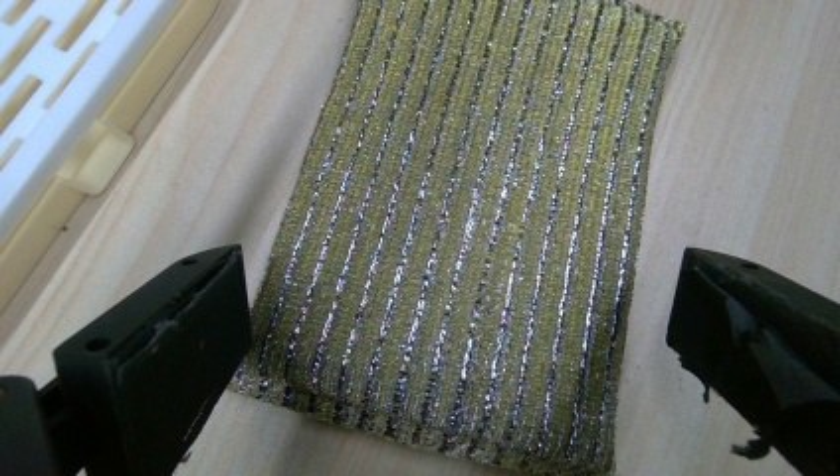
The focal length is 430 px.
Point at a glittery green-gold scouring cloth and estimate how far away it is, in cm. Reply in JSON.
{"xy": [442, 306], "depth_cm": 11.3}
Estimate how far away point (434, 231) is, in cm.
11.7
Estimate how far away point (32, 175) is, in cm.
10.6
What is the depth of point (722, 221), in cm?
11.8
